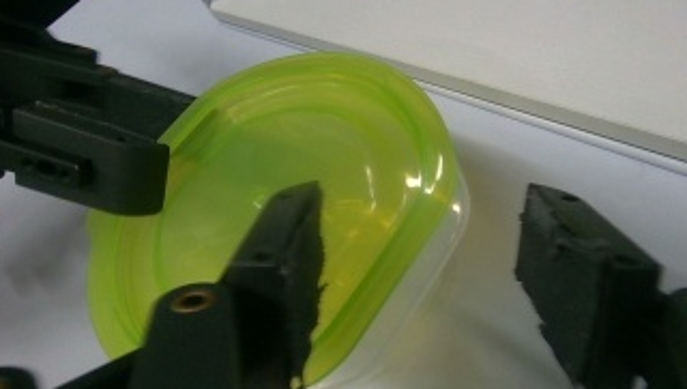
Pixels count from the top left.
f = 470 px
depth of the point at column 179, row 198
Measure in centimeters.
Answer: It's 14.4 centimeters away.
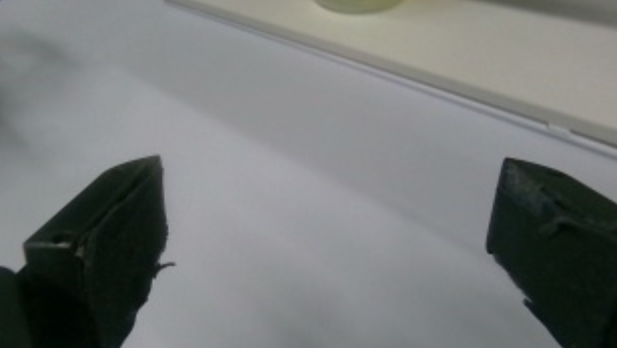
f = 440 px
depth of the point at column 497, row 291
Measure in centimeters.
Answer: It's 17.6 centimeters away.
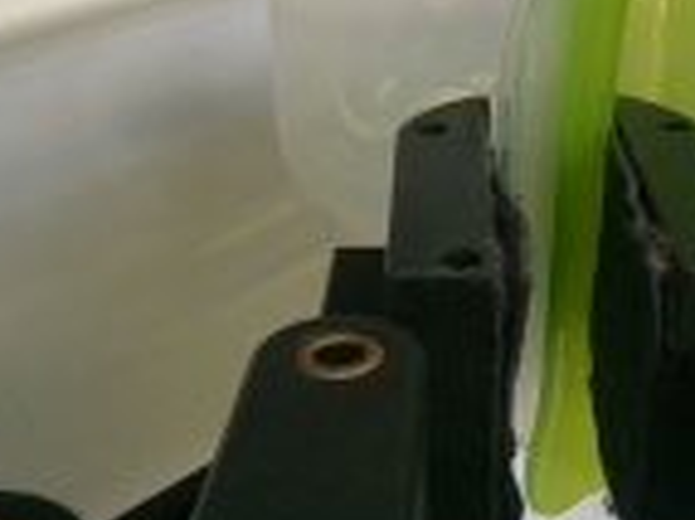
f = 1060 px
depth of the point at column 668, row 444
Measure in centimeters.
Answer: It's 7.8 centimeters away.
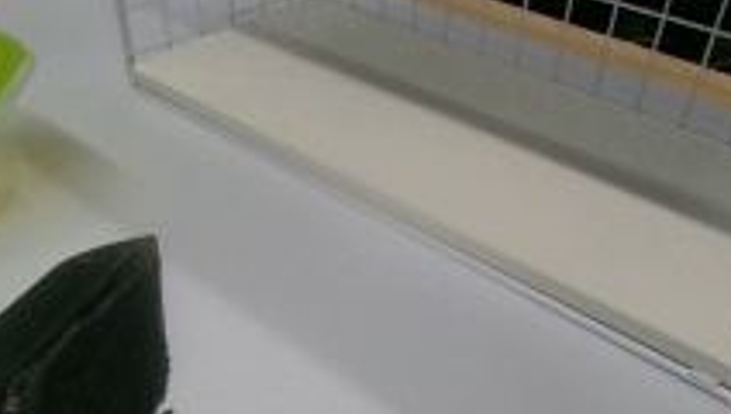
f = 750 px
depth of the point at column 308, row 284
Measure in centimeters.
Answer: It's 30.5 centimeters away.
